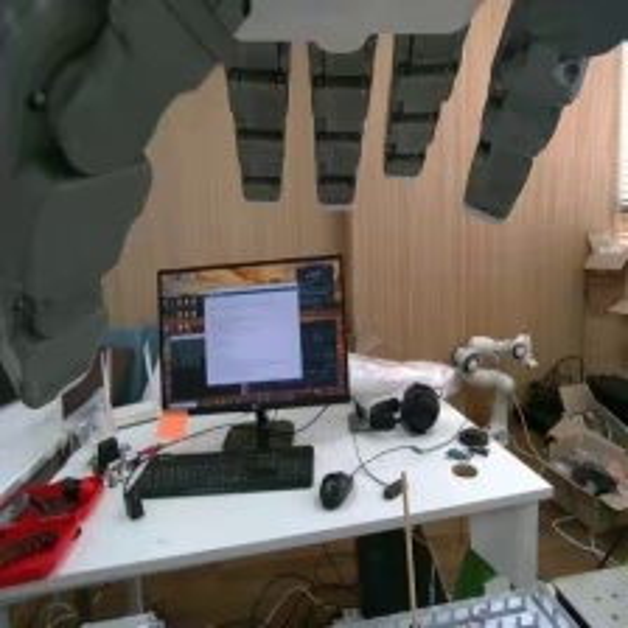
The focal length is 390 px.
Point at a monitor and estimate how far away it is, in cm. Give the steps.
Location: (259, 337)
Edge pixels: (160, 361), (345, 348)
Size in the image = √((345 − 160)² + (361 − 348)²) = 185 px
Actual size ≈ 52.9 cm
Distance = focal length × actual size / size in the image = 390 × 52.9 / 185 = 111.5 cm
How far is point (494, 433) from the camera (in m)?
2.699
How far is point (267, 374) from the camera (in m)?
1.097
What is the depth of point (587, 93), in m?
2.911
